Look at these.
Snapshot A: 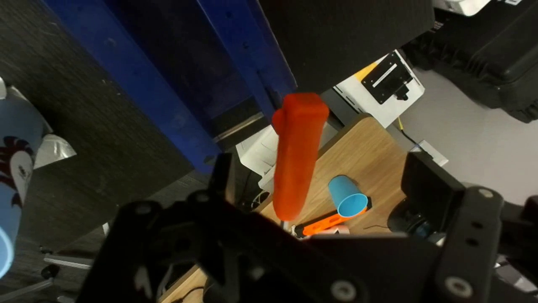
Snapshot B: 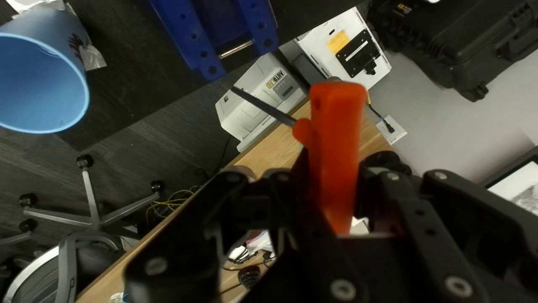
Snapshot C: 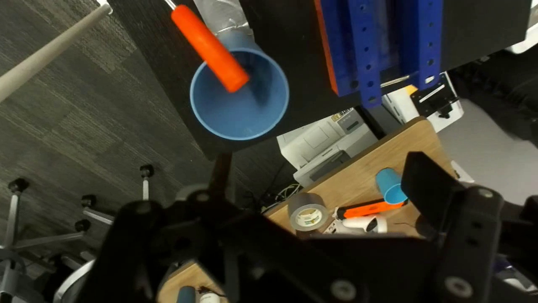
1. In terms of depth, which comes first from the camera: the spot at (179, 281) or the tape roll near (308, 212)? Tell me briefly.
The tape roll near (308, 212) is closer.
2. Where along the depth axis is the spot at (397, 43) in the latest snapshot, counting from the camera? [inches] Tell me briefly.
It's 15.6 inches away.
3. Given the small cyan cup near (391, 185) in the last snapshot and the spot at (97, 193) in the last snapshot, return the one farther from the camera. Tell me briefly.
The spot at (97, 193) in the last snapshot.
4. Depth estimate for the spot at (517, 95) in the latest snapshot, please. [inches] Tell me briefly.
44.5 inches.
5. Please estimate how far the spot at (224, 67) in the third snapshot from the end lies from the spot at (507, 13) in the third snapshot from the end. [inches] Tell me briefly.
Estimated: 44.2 inches.
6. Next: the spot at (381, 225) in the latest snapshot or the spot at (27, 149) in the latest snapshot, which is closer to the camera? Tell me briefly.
The spot at (381, 225) in the latest snapshot, I think.
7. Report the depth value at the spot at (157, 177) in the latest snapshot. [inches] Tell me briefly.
It's about 67.4 inches away.
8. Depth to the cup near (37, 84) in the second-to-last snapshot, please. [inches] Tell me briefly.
The camera is 12.6 inches from the cup near (37, 84) in the second-to-last snapshot.
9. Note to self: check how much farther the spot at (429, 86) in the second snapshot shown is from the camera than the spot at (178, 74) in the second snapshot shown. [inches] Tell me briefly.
38.5 inches behind.
